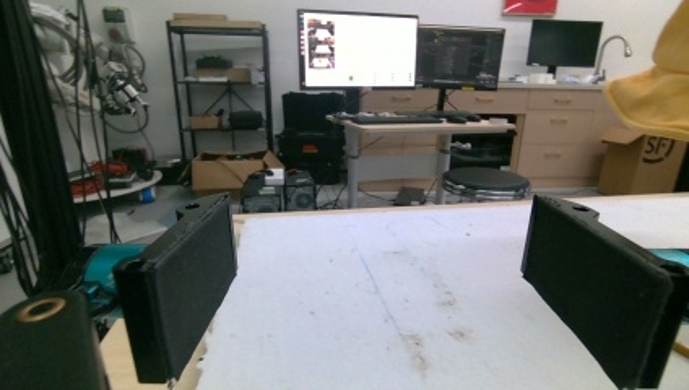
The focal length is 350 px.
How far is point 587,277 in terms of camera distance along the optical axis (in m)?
0.077

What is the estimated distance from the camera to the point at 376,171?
6.590 feet

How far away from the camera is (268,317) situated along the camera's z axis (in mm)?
276

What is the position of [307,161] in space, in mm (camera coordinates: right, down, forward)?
(-299, -270, 2879)

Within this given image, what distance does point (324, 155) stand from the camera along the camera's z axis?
2.837 m

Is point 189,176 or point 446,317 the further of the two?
point 189,176

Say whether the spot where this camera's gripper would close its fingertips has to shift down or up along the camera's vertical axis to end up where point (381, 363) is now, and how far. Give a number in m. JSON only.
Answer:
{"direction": "down", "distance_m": 0.104}

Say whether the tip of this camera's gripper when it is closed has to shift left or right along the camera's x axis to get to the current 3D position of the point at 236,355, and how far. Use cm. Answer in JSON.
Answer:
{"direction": "left", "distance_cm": 8.3}

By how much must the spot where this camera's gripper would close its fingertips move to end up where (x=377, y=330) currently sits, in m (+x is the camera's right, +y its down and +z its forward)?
(0.015, 0.094, 0.149)

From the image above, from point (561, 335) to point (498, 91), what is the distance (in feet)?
9.033

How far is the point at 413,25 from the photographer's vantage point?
1760mm

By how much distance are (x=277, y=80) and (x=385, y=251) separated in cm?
289.1

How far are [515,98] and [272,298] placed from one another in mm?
2879

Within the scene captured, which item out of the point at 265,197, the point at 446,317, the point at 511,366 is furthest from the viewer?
the point at 265,197

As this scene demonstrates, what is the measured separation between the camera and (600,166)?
9.586ft

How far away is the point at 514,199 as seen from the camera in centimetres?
122.1

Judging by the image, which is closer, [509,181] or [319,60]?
[509,181]

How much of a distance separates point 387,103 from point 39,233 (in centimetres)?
214.3

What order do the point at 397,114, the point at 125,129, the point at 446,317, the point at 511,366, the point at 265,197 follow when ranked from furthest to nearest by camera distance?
the point at 125,129, the point at 397,114, the point at 265,197, the point at 446,317, the point at 511,366

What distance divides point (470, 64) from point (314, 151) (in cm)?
136.3

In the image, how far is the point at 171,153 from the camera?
3051 mm

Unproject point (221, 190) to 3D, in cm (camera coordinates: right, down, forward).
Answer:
(-83.3, -2.7, 239.0)

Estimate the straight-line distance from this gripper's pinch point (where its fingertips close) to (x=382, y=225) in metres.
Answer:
0.350

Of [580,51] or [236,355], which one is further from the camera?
[580,51]

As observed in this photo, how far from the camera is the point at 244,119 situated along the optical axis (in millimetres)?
2881

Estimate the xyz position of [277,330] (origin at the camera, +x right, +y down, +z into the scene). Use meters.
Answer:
(-0.050, 0.101, 0.262)

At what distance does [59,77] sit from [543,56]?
3608mm
